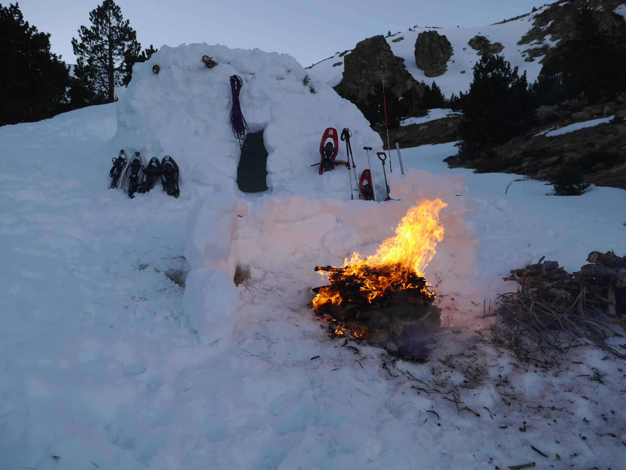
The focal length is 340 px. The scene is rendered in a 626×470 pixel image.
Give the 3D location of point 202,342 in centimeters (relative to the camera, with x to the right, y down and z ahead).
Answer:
(-103, 100, 316)

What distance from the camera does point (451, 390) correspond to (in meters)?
2.79

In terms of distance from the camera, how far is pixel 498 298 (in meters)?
4.23

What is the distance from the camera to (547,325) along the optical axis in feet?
11.4

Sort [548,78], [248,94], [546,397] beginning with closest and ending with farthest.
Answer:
[546,397] < [248,94] < [548,78]

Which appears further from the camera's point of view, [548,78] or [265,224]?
[548,78]

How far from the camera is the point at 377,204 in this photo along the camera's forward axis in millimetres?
5887

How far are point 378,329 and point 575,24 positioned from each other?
65.7 feet

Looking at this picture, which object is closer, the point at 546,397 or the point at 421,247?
the point at 546,397

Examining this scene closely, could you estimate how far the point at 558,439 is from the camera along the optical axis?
2.32 meters

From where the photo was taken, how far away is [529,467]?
2135 mm

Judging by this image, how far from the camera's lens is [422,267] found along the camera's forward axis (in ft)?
15.6

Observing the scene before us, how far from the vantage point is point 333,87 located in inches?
1727

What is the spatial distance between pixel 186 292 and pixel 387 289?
7.05ft

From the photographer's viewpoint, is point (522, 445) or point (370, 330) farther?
point (370, 330)

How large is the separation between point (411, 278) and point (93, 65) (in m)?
27.0

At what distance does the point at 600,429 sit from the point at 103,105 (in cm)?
2256

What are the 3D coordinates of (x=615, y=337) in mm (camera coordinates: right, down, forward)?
(2883, 977, 3232)

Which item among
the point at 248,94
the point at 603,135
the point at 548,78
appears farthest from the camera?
the point at 548,78

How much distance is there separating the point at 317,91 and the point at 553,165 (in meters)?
8.48

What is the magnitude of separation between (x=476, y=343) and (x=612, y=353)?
1.10 meters

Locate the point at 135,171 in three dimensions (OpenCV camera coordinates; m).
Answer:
(-3.53, -1.26, 6.74)

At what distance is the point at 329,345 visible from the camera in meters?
3.32
